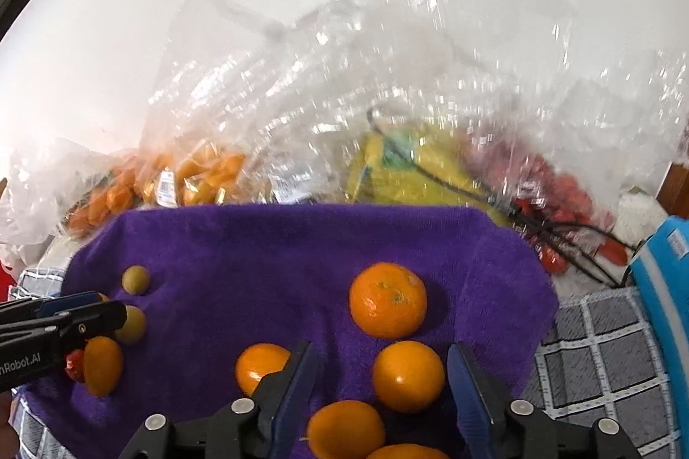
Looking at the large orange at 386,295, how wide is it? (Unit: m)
0.041 m or so.
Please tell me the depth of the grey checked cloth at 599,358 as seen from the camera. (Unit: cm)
About 14.7 cm.
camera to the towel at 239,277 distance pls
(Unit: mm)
Approximately 203 mm.
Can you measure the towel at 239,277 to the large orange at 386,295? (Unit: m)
Looks like 0.114 m.
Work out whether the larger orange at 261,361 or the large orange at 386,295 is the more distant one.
That's the large orange.
